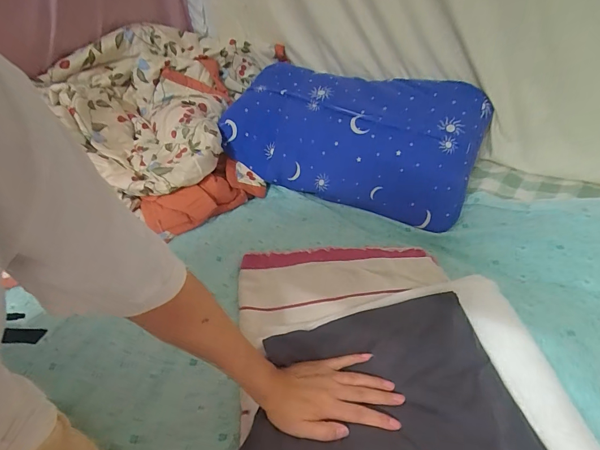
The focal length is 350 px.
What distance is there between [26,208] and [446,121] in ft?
2.466

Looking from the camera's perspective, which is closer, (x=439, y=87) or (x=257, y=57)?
(x=439, y=87)

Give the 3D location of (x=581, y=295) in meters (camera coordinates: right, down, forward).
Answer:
(0.481, 0.120, 0.603)

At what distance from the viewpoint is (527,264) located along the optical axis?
2.230ft

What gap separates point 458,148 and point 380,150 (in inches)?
6.31

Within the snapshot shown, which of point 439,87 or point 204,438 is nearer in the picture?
point 204,438

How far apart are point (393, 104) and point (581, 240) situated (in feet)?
1.532

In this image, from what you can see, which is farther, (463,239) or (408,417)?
(463,239)

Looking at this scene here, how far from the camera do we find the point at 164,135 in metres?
0.824

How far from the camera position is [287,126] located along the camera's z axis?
82.4 centimetres

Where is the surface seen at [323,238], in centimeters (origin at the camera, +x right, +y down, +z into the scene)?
(4.7, 2.7, 70.9)

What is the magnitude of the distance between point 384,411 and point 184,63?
0.971 meters

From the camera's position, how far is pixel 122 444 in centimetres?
46.7

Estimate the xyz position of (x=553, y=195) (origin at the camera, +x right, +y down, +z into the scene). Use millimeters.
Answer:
(557, -65, 775)

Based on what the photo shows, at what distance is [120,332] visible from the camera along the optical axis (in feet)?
1.899

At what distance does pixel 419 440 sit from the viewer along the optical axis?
41.1 centimetres

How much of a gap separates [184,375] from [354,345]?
0.254 metres

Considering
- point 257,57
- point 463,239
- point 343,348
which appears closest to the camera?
point 343,348

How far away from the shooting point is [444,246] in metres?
0.712

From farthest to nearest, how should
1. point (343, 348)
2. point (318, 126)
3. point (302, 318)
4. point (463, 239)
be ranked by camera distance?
point (318, 126) → point (463, 239) → point (302, 318) → point (343, 348)

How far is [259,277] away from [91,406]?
30.5 cm

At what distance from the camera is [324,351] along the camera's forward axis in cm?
50.1

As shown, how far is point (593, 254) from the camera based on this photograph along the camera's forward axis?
0.663 meters
